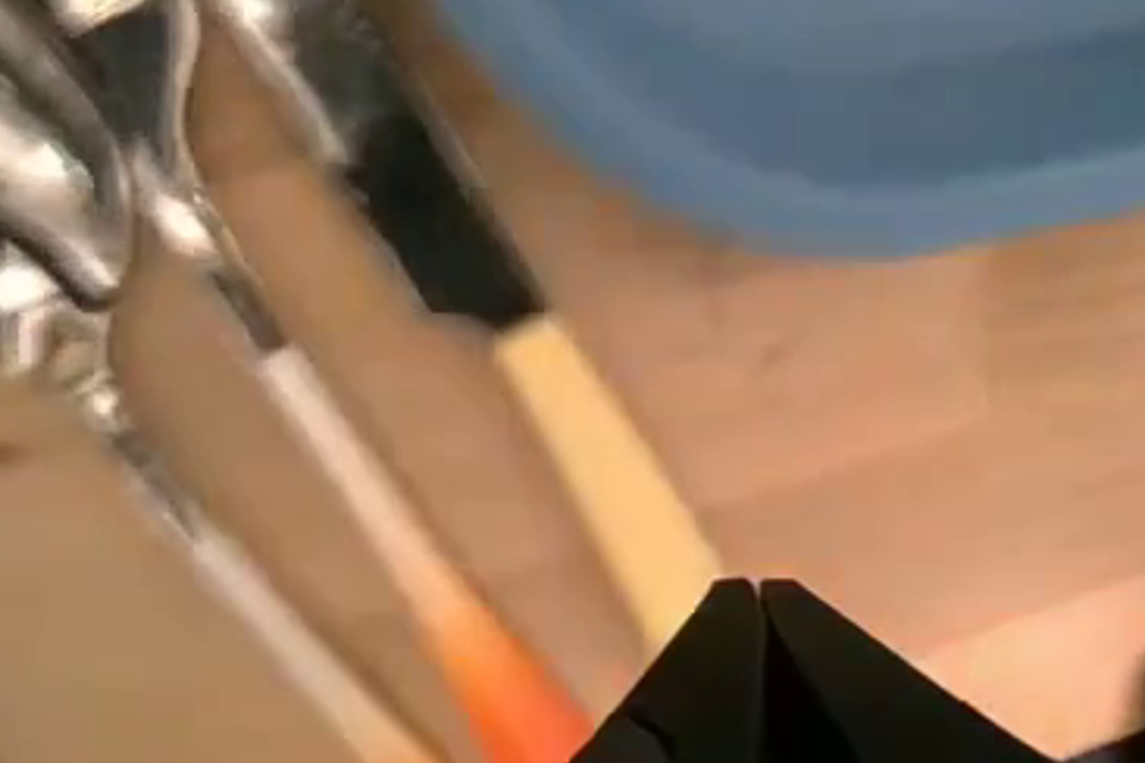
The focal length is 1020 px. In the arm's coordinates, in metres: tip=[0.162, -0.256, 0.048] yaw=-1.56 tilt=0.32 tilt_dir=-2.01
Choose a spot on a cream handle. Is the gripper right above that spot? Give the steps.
Cream handle: at (599, 492)
Going straight down, the gripper lands at: (628, 417)
Gap right in the picture ≈ -0.005 m
Gap up in the picture ≈ -0.011 m
Picture right, in the arm's axes = (cos(yaw), sin(yaw)) = (cos(-1.56), sin(-1.56)) = (0.011, -1.000)
Picture up, in the arm's axes = (-sin(yaw), cos(yaw)) = (1.000, 0.011)
Move = gap right × picture right + gap up × picture up = -0.005 × (0.011, -1.000) + (-0.011) × (1.000, 0.011) = (-0.011, 0.005) m
Target = tip + move = (0.162, -0.256) + (-0.011, 0.005) = (0.151, -0.251) m
Length of the move = √((-0.011)² + 0.005²) = 0.012 m
Lined up (within 0.02 m)? 0.012 < 0.02, so yes
